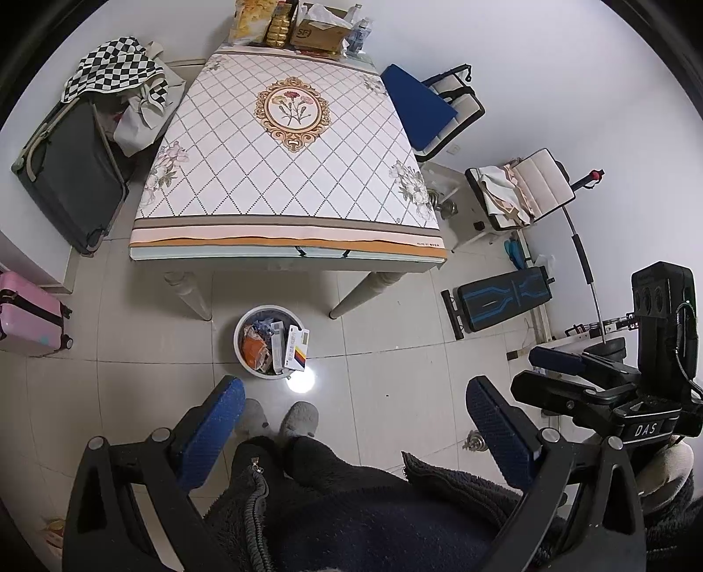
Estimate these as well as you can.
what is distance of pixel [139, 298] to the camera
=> approx. 0.901 m
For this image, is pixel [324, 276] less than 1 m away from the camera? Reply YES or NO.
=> NO
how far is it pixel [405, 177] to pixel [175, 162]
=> approx. 0.564 m
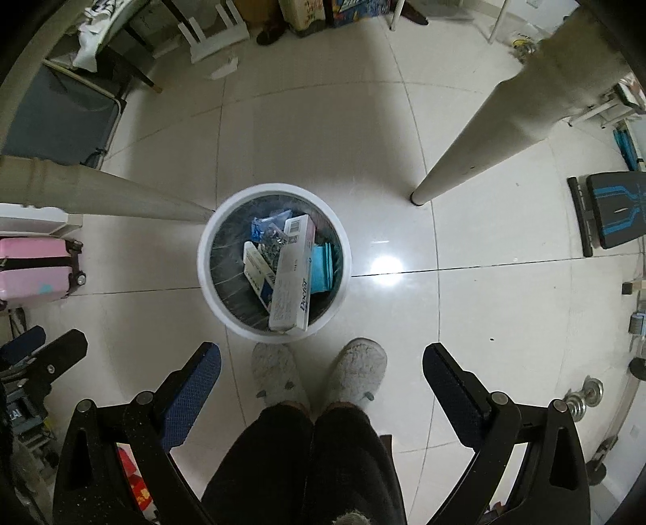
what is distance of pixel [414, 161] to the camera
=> approx. 0.458 m
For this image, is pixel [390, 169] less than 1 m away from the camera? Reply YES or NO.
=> YES
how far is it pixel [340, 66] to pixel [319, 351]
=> approx. 0.674 m
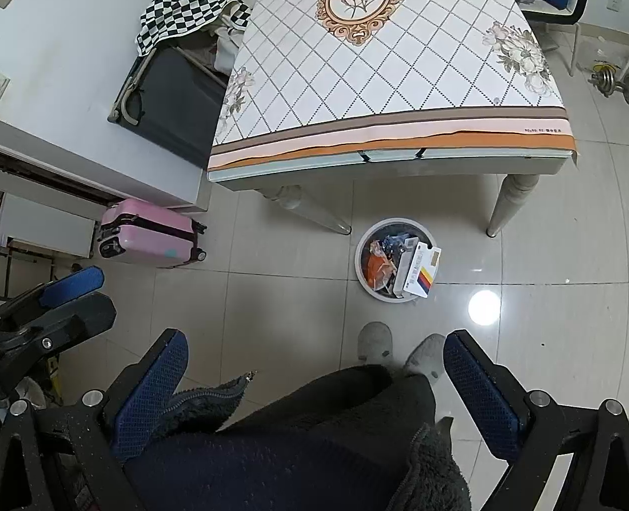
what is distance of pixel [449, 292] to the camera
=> approx. 1.025 m
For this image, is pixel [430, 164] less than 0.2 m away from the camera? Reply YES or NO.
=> NO
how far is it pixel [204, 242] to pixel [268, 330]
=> approx. 0.581 m
